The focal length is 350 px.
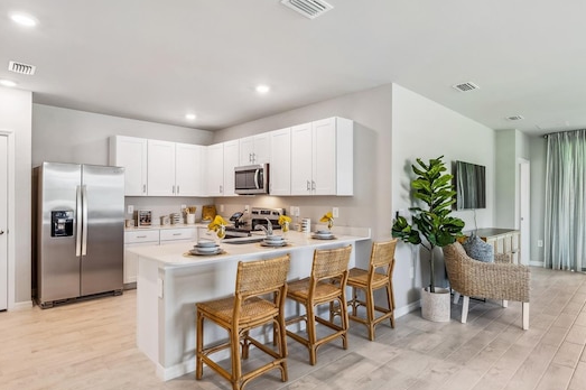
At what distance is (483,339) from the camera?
330cm

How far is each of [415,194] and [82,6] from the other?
3518mm

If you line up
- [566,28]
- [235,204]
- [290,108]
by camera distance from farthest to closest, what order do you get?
1. [235,204]
2. [290,108]
3. [566,28]

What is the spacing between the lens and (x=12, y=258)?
166 inches

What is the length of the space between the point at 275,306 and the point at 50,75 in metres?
3.40

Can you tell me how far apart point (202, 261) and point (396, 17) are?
2256mm

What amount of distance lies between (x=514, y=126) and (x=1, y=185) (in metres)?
7.61

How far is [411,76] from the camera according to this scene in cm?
365

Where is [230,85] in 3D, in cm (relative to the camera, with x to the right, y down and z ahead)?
(-72, -125, 400)

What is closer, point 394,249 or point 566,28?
point 566,28

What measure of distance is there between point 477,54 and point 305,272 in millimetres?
2646

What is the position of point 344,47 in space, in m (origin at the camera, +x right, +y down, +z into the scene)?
(0.45, -1.27, 2.99)

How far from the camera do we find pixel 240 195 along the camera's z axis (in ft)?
18.4

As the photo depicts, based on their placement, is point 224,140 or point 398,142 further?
point 224,140

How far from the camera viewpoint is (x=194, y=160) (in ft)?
20.0

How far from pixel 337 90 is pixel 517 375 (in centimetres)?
326

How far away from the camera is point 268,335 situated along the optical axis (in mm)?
3250

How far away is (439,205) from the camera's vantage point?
3.96 metres

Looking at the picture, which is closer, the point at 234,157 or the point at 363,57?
the point at 363,57

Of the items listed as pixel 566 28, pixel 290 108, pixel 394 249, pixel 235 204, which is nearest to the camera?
pixel 566 28

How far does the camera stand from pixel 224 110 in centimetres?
511

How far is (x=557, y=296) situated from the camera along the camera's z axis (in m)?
4.71

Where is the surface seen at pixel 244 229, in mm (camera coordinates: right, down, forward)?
(-722, 515, 5238)
